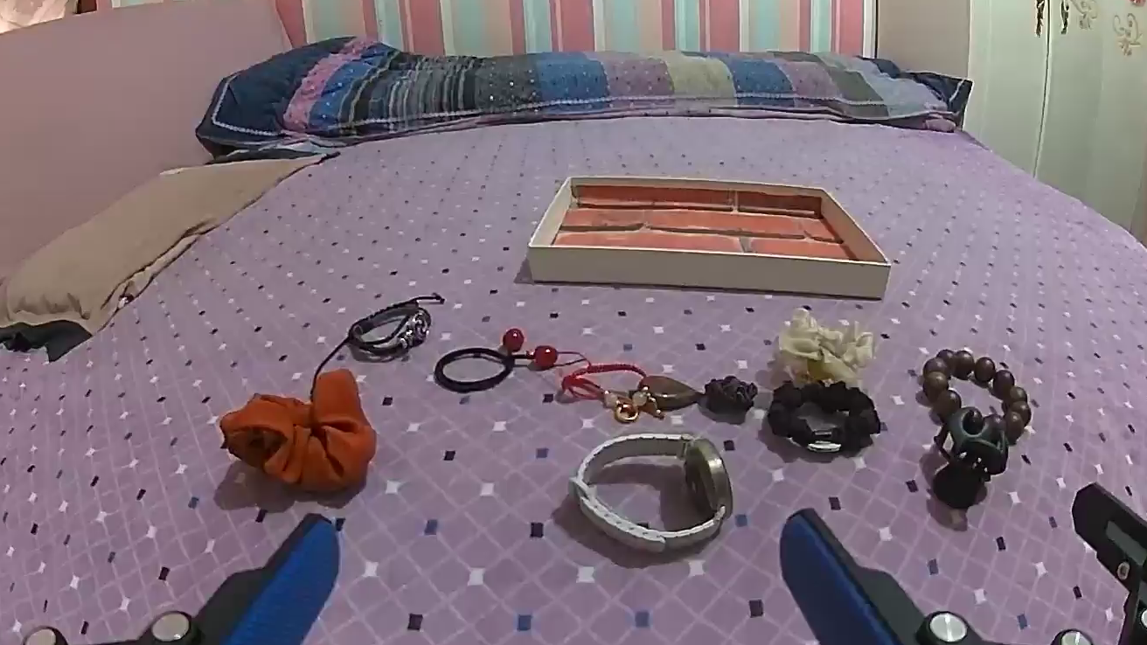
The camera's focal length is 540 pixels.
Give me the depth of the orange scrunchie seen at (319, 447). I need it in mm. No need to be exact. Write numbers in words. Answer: Two hundred sixty-nine millimetres
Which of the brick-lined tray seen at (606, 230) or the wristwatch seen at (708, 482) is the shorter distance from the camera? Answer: The wristwatch
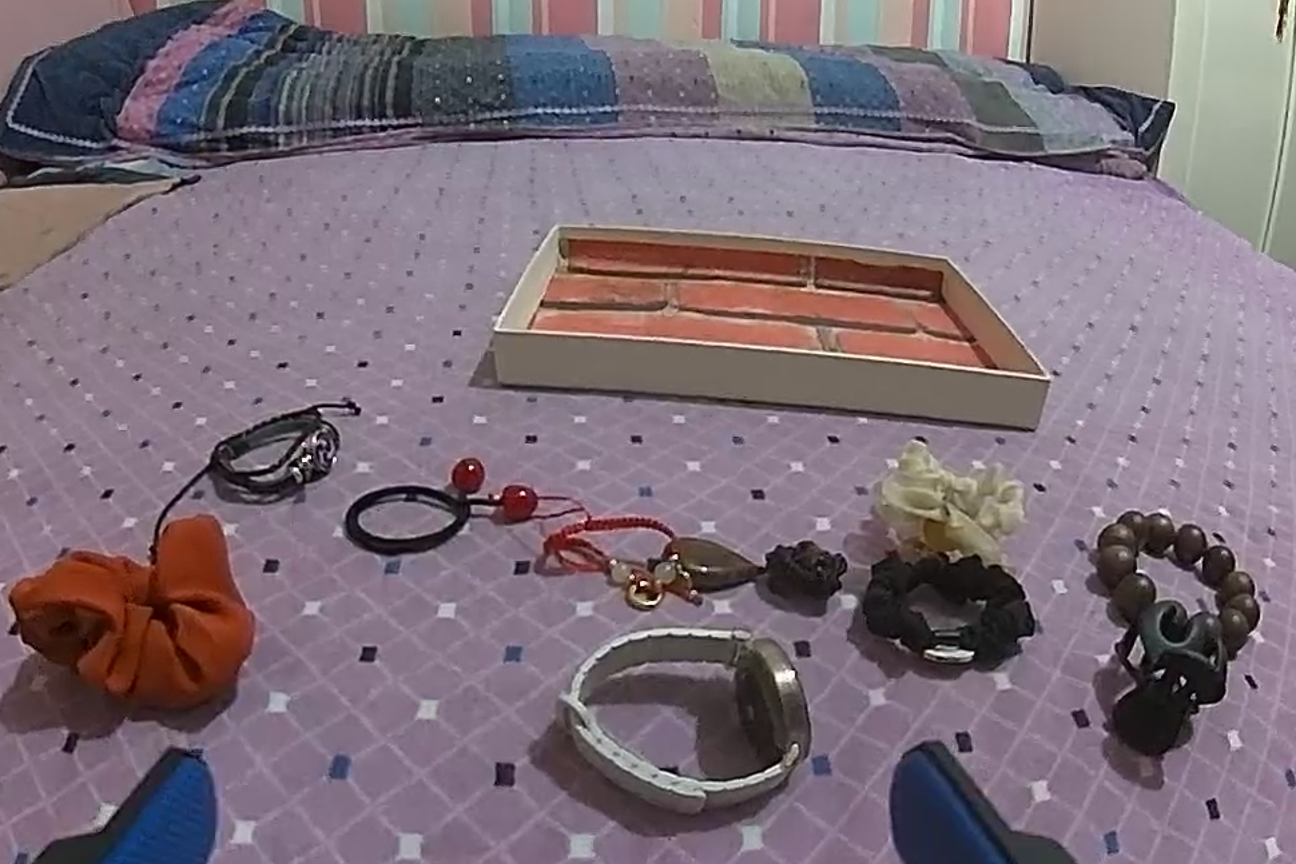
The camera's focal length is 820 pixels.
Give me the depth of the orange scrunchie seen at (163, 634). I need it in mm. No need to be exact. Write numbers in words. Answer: Two hundred sixty millimetres
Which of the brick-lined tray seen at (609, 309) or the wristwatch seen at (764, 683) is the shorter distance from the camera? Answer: The wristwatch
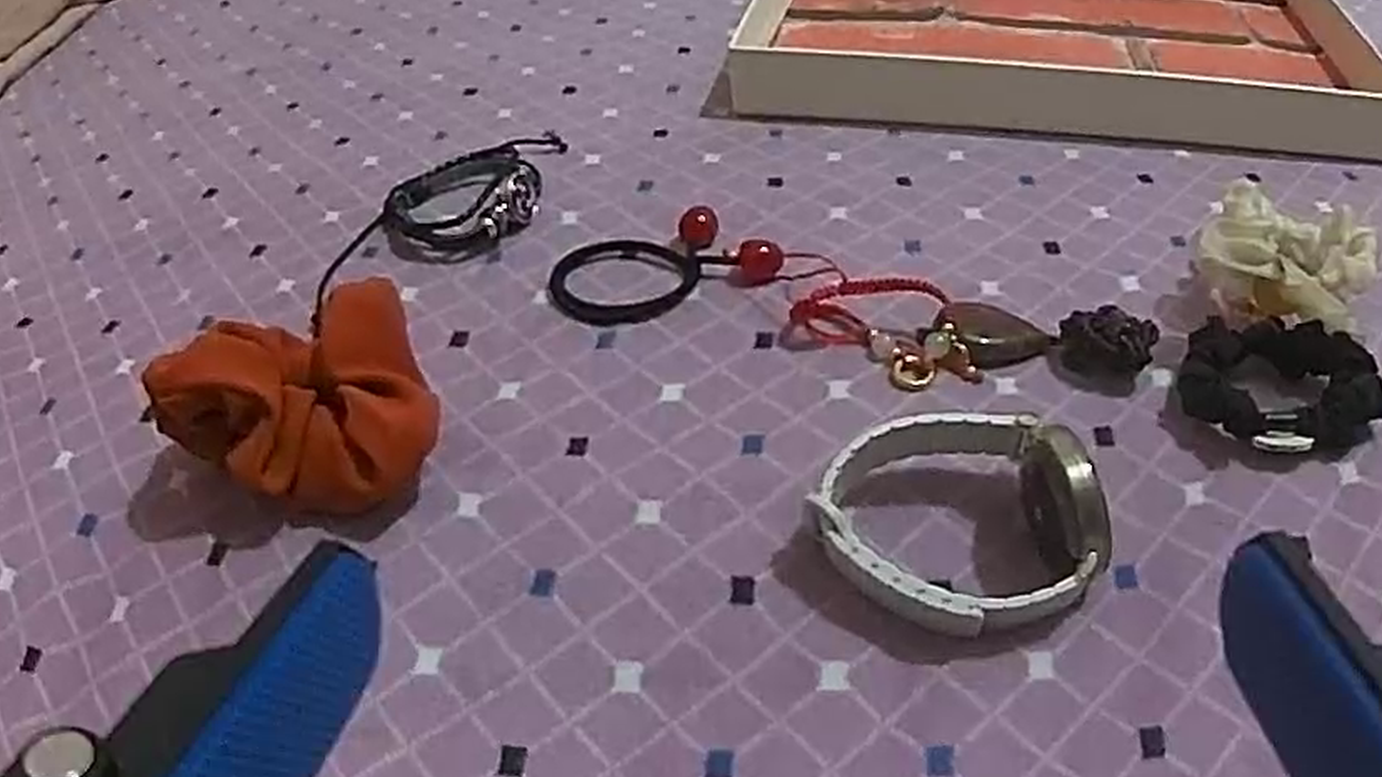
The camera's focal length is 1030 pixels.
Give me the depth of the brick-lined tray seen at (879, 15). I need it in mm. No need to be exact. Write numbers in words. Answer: Five hundred ninety-six millimetres
